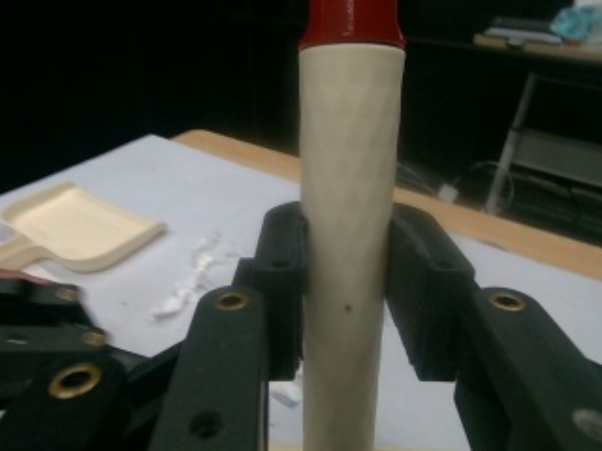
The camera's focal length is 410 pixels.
Figure out whether the surface at (582, 250) or the surface at (343, 220) is nearer the camera. surface at (343, 220)
Find the distance between the surface at (205, 139) and the camera. Measure in m. 0.703
How far back from the lens is the surface at (264, 290)? Measure in m. 0.075
the surface at (495, 57) further than 1.4 m from cam
True or false? False
Tell me how far it is between the surface at (205, 139) and the surface at (495, 57). Measure in m. 0.758
Work out how far the surface at (36, 327) is from the camera's viewpoint. Measure in m. 0.139
How far away does the surface at (570, 288) sit from the point where this was shot? Measure in m. 0.384
Between the surface at (36, 327) and the surface at (343, 220), how far is it? Measure in m. 0.116
